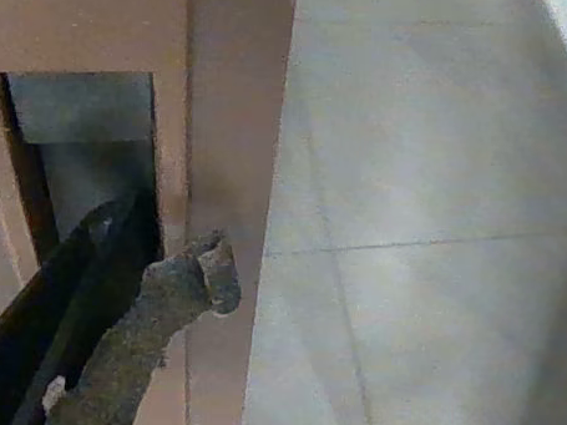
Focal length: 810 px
Q1. which one closer to camera, pixel (x=218, y=263) or the balcony floor near (x=435, y=177)?
A1. pixel (x=218, y=263)

Q2. Which one is more distant from the lens: pixel (x=444, y=67) or pixel (x=180, y=243)?
A2. pixel (x=444, y=67)

Q3. Depth of pixel (x=424, y=218) from the viewer? (Unit: metres)
A3. 1.38

Q4. Please tell me the depth of pixel (x=347, y=312) as seen from the camera. (Unit: metres)
A4. 1.27

Q5. Quick one: depth of pixel (x=501, y=61)? (Unit: metres)
A5. 1.61

Q6. is pixel (x=447, y=201) closer than 2.7 m to the camera
Write 1 for yes and 0 for no.
A6. 1

Q7. Estimate, in the real 3D scene, the distance from pixel (x=447, y=201) to the balcony floor near (x=435, y=177). (Unit: metres)
A7. 0.05

